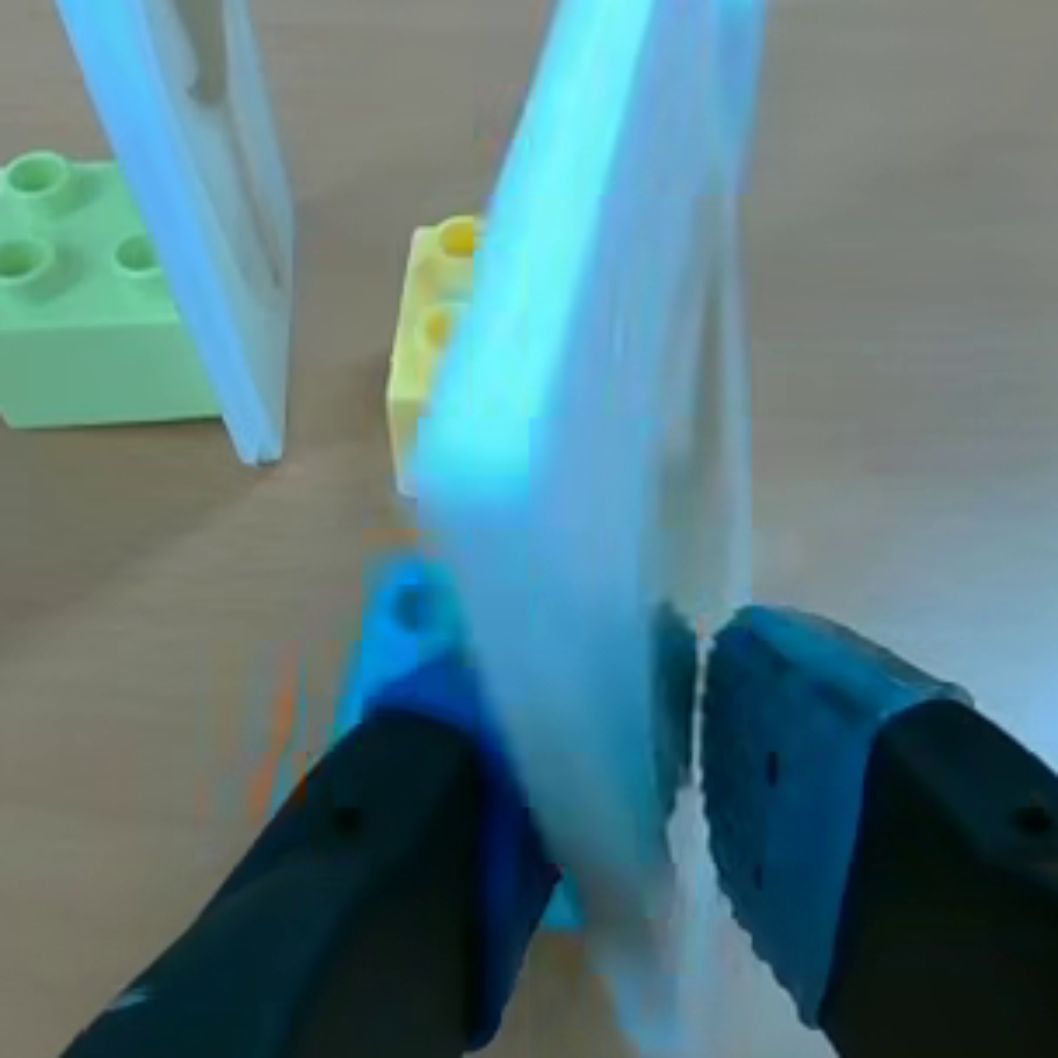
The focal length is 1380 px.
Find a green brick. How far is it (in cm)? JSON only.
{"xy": [74, 290], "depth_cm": 17.2}
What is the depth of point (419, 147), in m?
0.220
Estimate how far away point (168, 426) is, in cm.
18.7
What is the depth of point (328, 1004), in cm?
9.1
